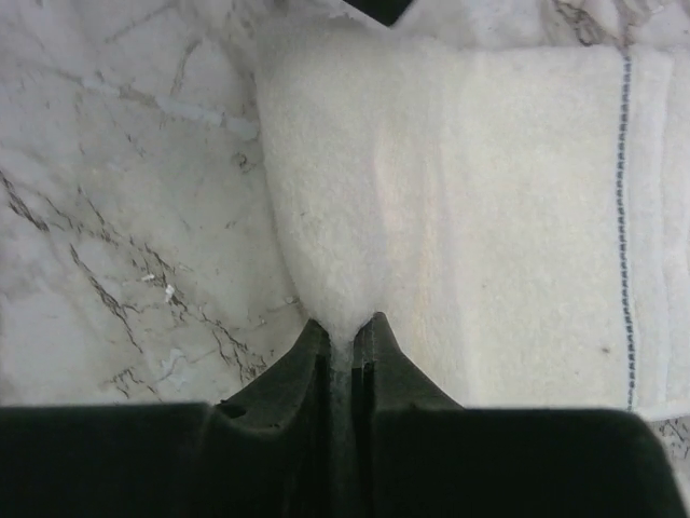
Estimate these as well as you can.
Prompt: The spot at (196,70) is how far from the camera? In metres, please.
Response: 0.185 m

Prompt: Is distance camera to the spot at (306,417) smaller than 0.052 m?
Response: No

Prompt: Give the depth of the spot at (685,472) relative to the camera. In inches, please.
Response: 7.8 in

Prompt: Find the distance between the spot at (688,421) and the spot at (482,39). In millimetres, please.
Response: 192 mm

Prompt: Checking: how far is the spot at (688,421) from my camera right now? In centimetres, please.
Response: 19.9 cm

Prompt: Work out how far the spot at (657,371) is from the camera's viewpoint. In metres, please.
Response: 0.188 m

